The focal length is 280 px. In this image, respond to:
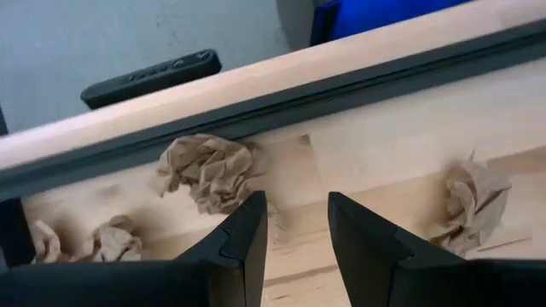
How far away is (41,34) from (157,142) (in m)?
1.209

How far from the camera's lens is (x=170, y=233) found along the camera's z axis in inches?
7.40

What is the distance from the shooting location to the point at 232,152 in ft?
0.513

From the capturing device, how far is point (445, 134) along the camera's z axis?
0.565 feet

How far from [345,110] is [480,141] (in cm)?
9.0

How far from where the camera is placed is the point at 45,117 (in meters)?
1.005

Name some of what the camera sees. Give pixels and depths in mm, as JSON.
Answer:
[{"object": "black frame rail", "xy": [281, 98], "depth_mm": 159}]

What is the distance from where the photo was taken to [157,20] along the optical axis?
956 mm

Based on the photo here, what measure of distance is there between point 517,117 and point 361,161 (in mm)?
99

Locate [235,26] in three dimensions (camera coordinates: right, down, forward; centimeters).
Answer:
(-13.5, -44.1, 93.9)

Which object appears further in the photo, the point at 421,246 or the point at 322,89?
the point at 322,89

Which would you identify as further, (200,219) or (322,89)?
(200,219)

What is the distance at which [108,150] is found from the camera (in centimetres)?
16.8

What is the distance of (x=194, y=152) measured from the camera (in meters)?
0.146

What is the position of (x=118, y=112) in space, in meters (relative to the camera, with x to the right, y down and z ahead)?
(-0.105, -0.029, 0.183)

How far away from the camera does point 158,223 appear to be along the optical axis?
188 mm

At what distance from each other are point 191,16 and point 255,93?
3.066ft

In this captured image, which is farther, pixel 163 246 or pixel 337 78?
pixel 163 246
